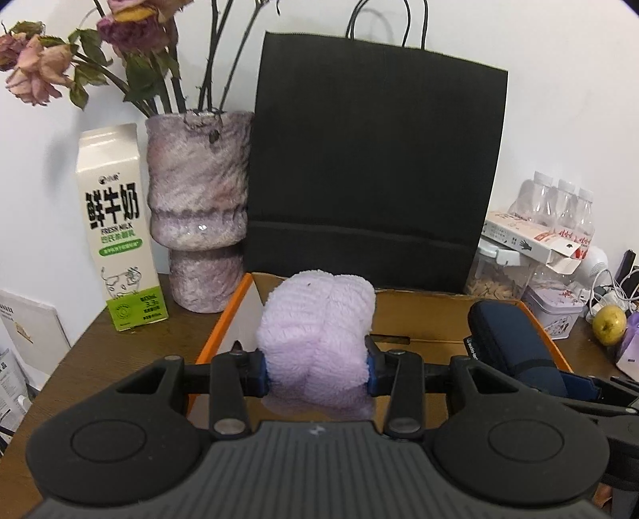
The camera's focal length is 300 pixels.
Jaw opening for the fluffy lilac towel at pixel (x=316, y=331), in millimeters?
Roughly 45 mm.

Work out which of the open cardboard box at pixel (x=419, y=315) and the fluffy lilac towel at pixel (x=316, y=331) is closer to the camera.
Should be the fluffy lilac towel.

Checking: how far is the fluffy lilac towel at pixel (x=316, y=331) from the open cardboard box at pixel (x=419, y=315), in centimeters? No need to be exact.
Just about 24 cm.

